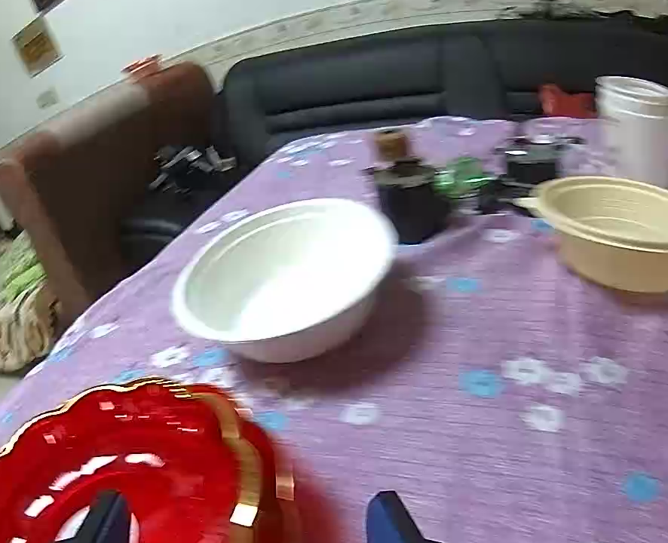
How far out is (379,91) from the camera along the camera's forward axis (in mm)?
1423

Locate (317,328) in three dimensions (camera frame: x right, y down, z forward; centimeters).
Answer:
(-0.9, 3.1, 25.0)

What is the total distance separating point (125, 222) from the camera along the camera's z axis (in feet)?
4.431

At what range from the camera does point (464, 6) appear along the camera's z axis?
1.396m

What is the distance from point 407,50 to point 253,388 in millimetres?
1375

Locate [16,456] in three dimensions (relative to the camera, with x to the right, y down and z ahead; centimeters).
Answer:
(-16.4, 9.0, 18.4)

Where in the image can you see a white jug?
(635, 124)

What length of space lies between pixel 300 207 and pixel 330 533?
0.784 feet

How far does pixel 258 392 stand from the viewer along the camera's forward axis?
0.903 feet

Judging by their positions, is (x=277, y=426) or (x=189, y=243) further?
(x=189, y=243)

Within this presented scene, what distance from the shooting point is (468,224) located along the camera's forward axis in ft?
1.288

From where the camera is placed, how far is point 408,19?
1.487m

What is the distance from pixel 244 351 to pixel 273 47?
67.39 inches

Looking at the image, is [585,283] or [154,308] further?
[154,308]

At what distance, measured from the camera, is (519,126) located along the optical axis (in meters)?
0.578

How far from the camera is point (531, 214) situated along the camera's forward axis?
398 millimetres

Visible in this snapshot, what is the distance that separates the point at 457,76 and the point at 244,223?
3.950 feet

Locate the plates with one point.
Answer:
(163, 519)

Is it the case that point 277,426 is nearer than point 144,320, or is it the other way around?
point 277,426
